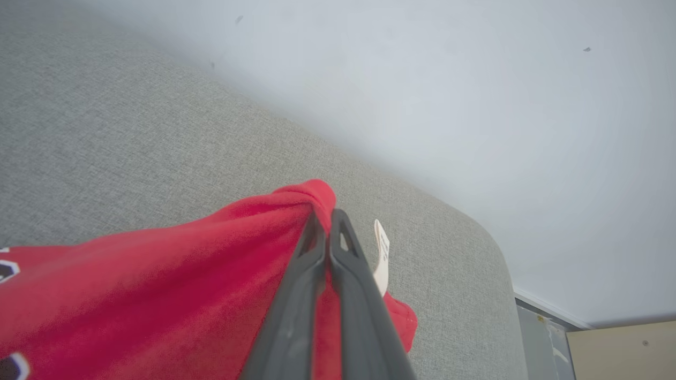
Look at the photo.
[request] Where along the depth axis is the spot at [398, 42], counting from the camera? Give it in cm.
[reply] approximately 35.2 cm
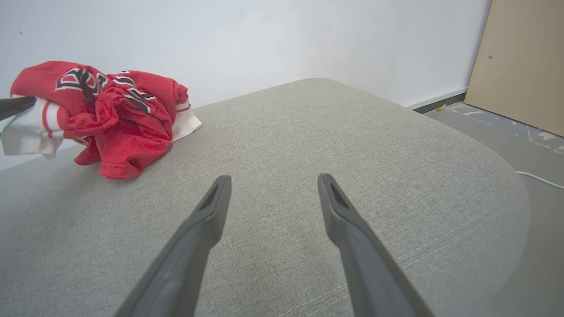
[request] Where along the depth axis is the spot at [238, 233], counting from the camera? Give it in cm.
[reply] approximately 20.5 cm
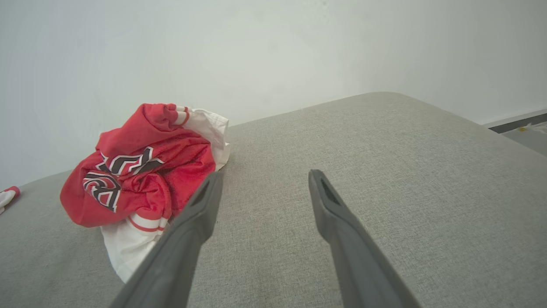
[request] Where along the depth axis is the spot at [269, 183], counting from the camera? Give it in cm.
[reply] approximately 27.6 cm
